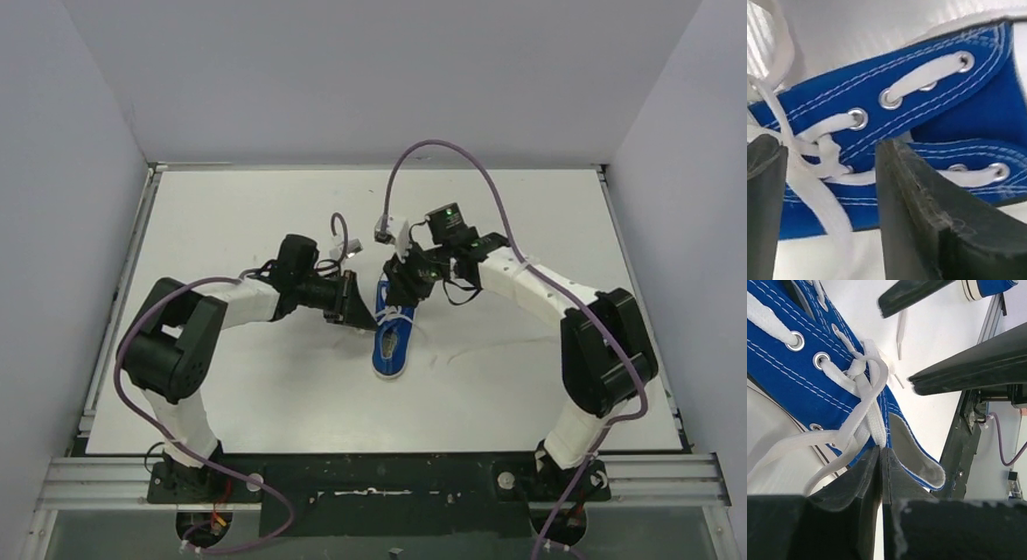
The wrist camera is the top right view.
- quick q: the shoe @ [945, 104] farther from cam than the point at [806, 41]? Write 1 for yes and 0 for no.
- 0
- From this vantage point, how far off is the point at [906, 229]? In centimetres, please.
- Around 8.2 centimetres
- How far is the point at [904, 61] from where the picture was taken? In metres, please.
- Around 0.200 metres
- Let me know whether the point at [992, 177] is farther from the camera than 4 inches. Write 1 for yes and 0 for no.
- 1
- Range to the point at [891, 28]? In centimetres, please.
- Around 23.8 centimetres
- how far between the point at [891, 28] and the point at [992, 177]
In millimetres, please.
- Around 89 millimetres
